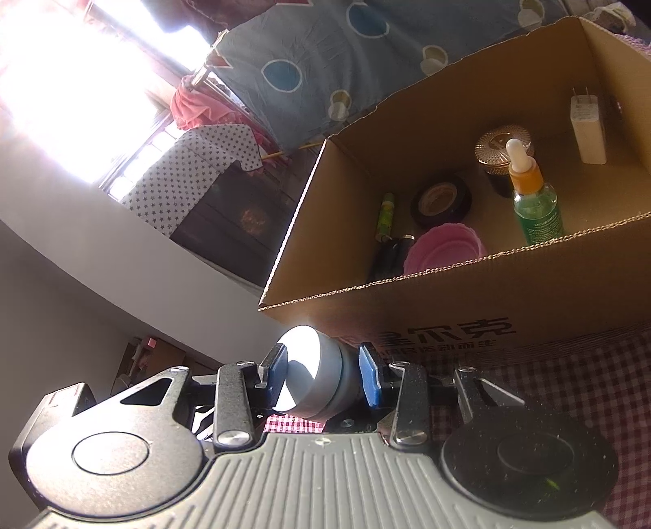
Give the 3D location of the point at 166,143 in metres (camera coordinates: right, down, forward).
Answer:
(-0.923, -0.792, 1.500)

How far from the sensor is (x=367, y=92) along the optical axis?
1.269 metres

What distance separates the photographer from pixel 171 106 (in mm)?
1488

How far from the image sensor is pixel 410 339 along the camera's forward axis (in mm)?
185

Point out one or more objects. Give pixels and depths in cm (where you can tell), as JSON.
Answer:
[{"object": "open cardboard box", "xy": [427, 313], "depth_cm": 14.7}, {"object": "white charger", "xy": [588, 130]}, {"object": "pink dish", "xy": [444, 248], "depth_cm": 23.7}, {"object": "white lid", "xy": [322, 374], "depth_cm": 12.4}, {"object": "dropper bottle", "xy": [533, 204], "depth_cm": 14.3}]

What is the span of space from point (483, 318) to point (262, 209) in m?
1.178

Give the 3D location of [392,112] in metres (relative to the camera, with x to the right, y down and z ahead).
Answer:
(0.066, -0.157, 0.253)

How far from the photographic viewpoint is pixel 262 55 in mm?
1192

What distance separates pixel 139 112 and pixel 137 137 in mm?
232

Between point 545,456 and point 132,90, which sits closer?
point 545,456

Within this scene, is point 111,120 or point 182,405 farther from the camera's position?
point 111,120

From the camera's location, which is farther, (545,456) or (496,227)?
(496,227)

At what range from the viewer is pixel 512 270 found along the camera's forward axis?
0.099 m

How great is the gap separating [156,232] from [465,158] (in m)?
0.866

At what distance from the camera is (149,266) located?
2.594 feet

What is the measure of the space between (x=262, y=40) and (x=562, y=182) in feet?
4.927

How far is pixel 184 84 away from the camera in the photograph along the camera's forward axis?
139.9 centimetres

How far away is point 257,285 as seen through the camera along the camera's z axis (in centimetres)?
116.1
